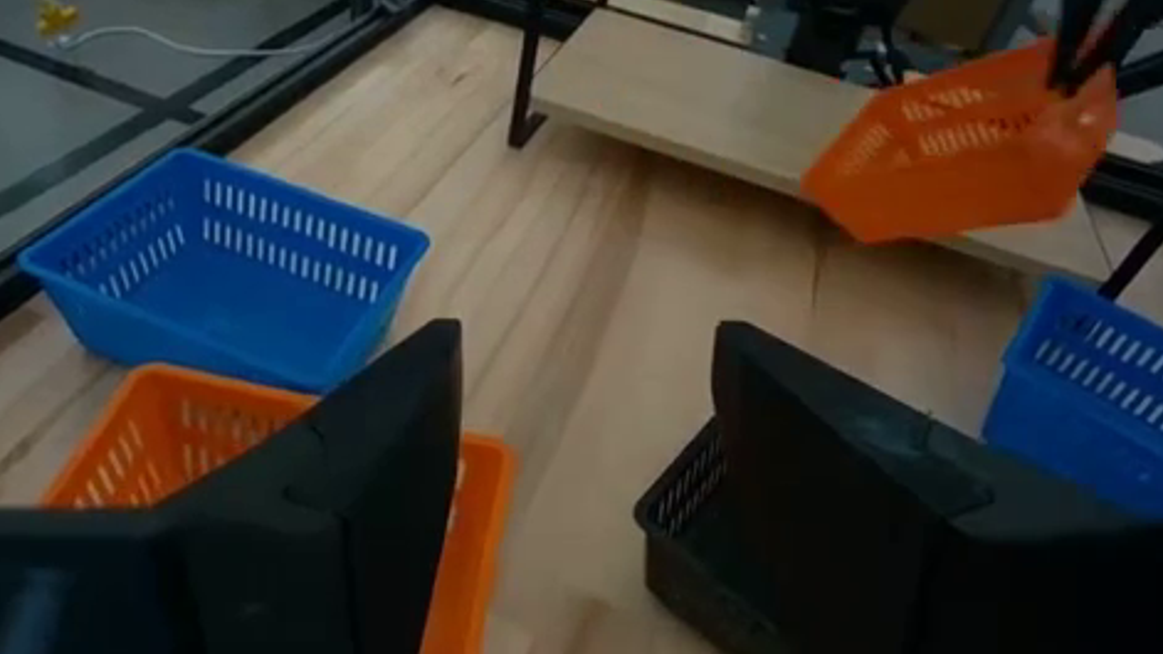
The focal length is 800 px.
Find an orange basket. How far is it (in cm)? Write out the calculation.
Position in the image: (964, 154)
Endpoints: (941, 71), (985, 225)
Span in pixels = sqrt((985 - 941)**2 + (225 - 71)**2) = 160 px
Physical span ~ 9.4 cm
Depth = focal length * physical span / span in pixels = 800 * 9.4 / 160 = 47.0 cm
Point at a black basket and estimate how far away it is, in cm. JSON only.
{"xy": [707, 578], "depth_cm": 29.1}
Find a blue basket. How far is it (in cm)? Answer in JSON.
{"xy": [223, 275], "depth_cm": 43.7}
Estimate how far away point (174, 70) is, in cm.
225.9
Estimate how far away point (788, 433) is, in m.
0.083
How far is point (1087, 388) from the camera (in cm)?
47.3
